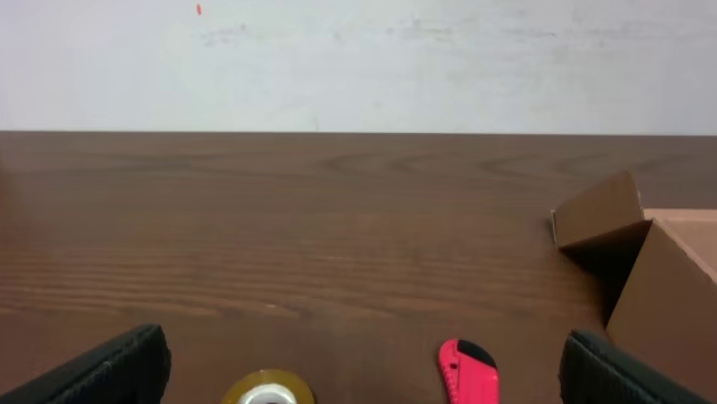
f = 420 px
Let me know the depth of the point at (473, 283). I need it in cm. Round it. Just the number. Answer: 35
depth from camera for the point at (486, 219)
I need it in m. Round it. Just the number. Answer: 0.43
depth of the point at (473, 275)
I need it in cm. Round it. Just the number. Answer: 36
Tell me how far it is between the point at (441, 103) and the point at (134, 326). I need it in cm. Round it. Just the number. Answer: 44
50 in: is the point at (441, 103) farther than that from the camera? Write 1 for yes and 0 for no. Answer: 0
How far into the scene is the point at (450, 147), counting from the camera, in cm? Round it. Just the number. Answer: 56
